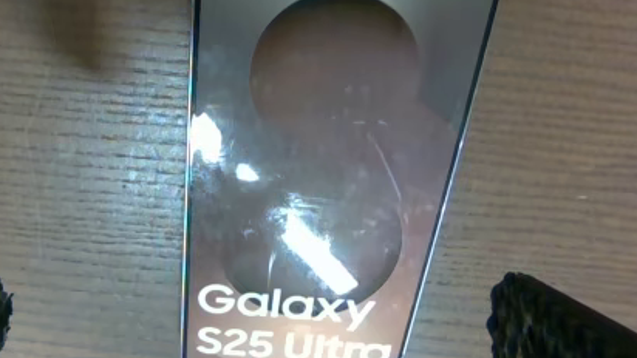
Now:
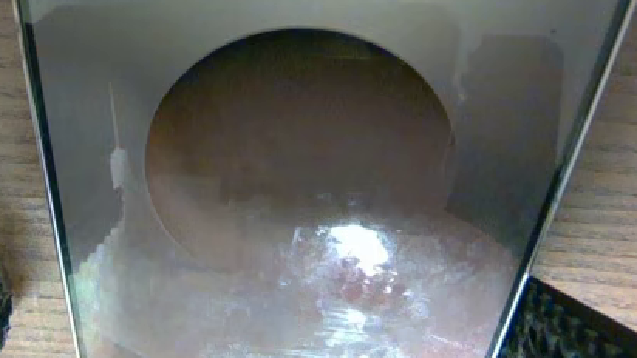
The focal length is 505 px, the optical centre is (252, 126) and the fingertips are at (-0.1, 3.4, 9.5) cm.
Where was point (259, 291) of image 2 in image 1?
[305, 156]
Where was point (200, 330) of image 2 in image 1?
[268, 184]
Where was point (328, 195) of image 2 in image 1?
[349, 88]
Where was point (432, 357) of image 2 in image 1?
[409, 203]
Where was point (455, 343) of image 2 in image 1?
[422, 192]
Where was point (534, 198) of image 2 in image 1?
[463, 91]
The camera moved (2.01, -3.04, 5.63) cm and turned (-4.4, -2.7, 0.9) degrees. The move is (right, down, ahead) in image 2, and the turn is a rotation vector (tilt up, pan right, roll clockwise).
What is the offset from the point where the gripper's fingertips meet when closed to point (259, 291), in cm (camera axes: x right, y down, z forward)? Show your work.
In image 1: (305, 156)
Lens distortion: small
Without the rotation = (305, 156) rotated by (4.4, 2.7, -0.9) degrees = (329, 116)
Disparity in y = 116 - 291 = -175 px
Pixels from centre = 116 - 126 = -10 px
Depth = (focal length · move down - pixels from centre · move ahead) / disparity = (505 · (-3.04) - (-10) · 5.63) / (-175) = (-1535.2 - (-56.3)) / (-175) = -1478.9 / (-175) = 8.5 cm
Right of the camera = (x - centre x) · depth / focal length = (259 - 252) · 8.5 / 505 = 0.1 cm
Down from the camera = (y - centre y) · depth / focal length = (291 - 126) · 8.5 / 505 = 2.8 cm
Offset = (right, down, depth) - fingertips = (0.1, 2.8, 8.5) - (-0.1, 3.4, 9.5) = (0.2, -0.6, -1.0) cm
If I closed now, would that point be between the fingertips? yes
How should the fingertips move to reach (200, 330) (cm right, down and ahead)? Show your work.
In image 1: (268, 184)
Lens distortion: small
Without the rotation = (268, 184) rotated by (4.4, 2.7, -0.9) degrees = (292, 145)
Disparity in y = 145 - 330 = -185 px
Pixels from centre = 145 - 126 = 19 px
Depth = (focal length · move down - pixels from centre · move ahead) / disparity = (505 · (-3.04) - 19 · 5.63) / (-185) = (-1535.2 - 106.97) / (-185) = -1642.17 / (-185) = 8.9 cm
Right of the camera = (x - centre x) · depth / focal length = (200 - 252) · 8.9 / 505 = -0.9 cm
Down from the camera = (y - centre y) · depth / focal length = (330 - 126) · 8.9 / 505 = 3.6 cm
Offset = (right, down, depth) - fingertips = (-0.9, 3.6, 8.9) - (-0.1, 3.4, 9.5) = (-0.8, 0.2, -0.6) cm
If I closed now, would that point be between the fingertips? yes
